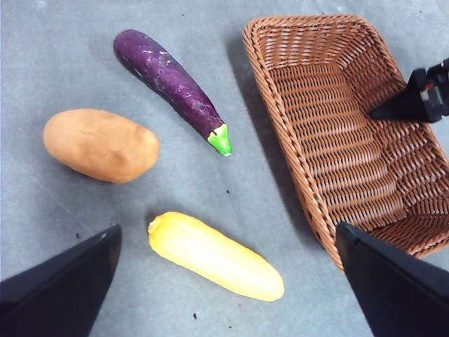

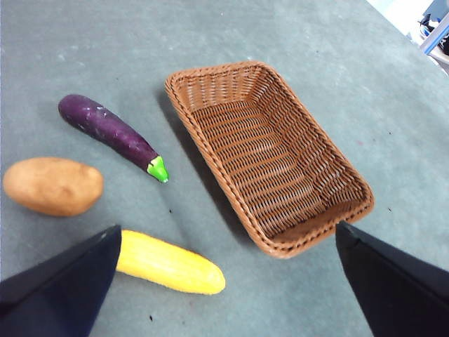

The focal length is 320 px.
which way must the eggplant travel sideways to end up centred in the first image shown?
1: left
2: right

2

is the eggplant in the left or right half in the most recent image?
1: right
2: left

2

